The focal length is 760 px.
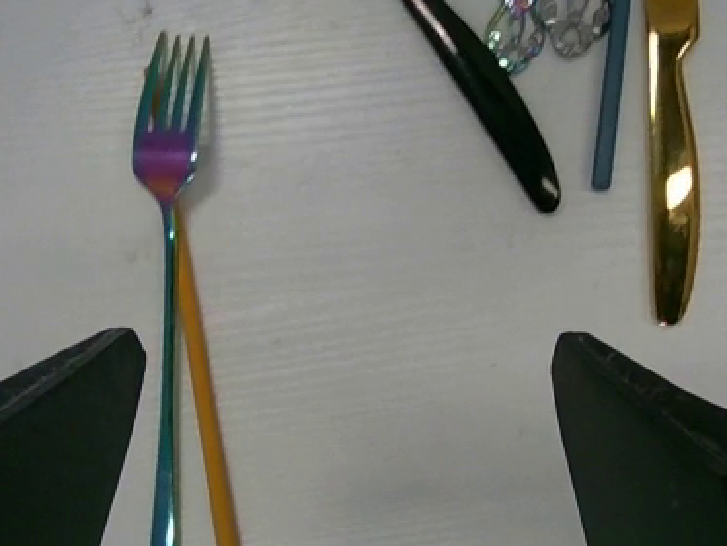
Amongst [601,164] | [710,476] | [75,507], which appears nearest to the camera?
[710,476]

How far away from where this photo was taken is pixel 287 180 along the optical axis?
27.8cm

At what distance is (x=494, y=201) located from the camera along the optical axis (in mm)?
274

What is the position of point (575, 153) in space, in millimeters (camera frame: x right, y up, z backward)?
(76, 43, -271)

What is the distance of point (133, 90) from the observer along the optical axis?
0.28 metres

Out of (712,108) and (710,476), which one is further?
(712,108)

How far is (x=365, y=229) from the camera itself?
277 millimetres

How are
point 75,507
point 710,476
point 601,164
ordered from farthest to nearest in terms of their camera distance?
point 601,164 > point 75,507 > point 710,476

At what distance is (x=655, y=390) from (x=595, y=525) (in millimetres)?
29

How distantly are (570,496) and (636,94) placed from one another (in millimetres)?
147

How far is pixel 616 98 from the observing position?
0.27 meters

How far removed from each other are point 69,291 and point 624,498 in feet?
0.75

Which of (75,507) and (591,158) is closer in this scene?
(75,507)

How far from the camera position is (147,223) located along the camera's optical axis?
0.28 m

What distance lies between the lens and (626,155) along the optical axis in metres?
0.27

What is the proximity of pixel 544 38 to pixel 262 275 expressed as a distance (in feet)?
0.44

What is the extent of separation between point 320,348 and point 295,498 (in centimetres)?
5.6

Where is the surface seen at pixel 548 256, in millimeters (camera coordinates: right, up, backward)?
(67, 6, -273)

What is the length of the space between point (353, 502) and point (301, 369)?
0.05 metres

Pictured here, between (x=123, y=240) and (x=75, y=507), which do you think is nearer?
(x=75, y=507)

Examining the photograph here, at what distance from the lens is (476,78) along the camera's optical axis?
0.27 m

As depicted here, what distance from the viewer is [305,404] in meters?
0.28

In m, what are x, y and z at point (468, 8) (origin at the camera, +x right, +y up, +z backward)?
(0.038, 0.095, -0.271)
